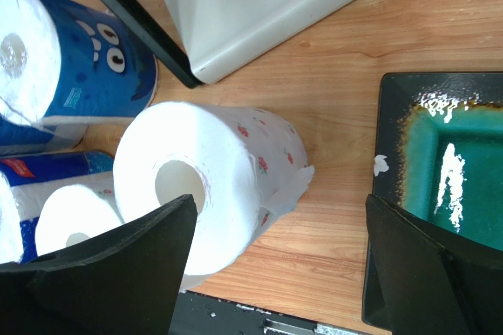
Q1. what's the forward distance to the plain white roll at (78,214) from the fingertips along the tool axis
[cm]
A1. Roughly 3.1 cm.

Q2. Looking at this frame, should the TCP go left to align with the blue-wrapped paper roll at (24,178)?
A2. Yes.

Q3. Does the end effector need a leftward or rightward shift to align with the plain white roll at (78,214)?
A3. Left.

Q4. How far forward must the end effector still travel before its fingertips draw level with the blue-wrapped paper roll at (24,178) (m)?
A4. Roughly 0.076 m.

